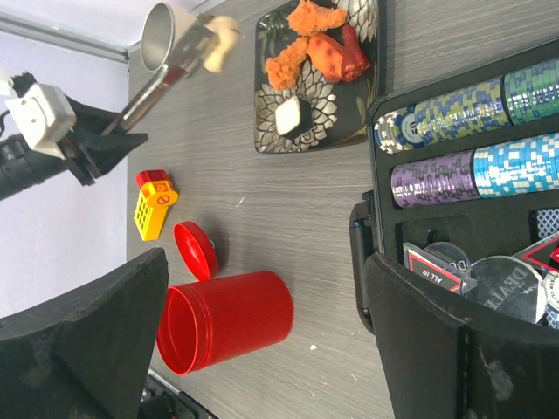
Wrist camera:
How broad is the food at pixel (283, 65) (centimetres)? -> 3.5 centimetres
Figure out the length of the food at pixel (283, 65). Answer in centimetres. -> 5.7 centimetres
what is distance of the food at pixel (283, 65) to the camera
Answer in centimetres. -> 47.2 centimetres
